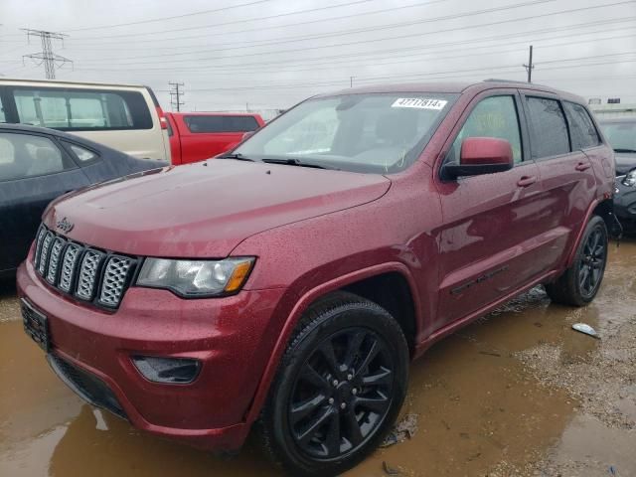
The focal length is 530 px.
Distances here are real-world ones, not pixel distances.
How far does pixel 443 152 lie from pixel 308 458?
159cm

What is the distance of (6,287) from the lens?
4.70 m

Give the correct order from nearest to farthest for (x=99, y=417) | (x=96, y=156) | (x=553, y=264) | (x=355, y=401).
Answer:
(x=355, y=401) → (x=99, y=417) → (x=553, y=264) → (x=96, y=156)

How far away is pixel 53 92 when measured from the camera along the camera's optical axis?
25.1 ft

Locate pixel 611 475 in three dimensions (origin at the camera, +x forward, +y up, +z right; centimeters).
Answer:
(235, -105, 130)

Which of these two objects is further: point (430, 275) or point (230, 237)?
point (430, 275)

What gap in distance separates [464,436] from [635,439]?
2.71ft

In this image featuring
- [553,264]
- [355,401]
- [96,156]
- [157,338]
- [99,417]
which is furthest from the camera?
[96,156]

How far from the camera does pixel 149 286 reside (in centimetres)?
189

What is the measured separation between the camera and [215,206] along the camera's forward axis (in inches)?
83.9

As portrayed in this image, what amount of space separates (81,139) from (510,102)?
11.8 ft

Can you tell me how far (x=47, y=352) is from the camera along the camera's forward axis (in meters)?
2.24

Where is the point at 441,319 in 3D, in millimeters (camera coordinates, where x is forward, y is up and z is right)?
(2742, -418, 638)

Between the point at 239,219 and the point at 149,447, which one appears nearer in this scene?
the point at 239,219

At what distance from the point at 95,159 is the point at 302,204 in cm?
323

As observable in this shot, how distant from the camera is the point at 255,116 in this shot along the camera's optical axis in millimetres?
12844

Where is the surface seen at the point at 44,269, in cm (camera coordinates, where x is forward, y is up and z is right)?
(238, -14, -122)

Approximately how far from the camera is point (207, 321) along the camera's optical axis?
183 centimetres

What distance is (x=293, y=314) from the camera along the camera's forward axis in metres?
1.97

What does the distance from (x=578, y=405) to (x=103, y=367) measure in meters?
2.45

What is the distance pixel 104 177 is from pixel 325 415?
3351 mm

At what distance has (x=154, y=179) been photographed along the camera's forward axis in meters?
2.71

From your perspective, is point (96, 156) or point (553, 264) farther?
point (96, 156)
